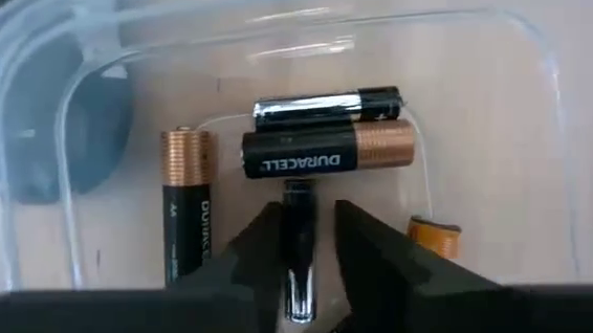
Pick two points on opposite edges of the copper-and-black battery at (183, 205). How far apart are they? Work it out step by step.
Physical span ≈ 1.4 cm
Opposite edges: (163, 205), (211, 205)
Span in the image = 211 − 163 = 48 px
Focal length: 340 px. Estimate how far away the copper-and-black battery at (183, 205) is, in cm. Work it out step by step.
Depth = focal length × physical span / span in the image = 340 × 1.4 / 48 = 9.9 cm
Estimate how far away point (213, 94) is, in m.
0.104
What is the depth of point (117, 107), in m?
0.106
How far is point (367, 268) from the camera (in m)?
0.078
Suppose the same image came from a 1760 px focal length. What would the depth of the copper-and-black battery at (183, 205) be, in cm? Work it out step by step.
Depth = focal length × physical span / span in the image = 1760 × 1.4 / 48 = 51.3 cm
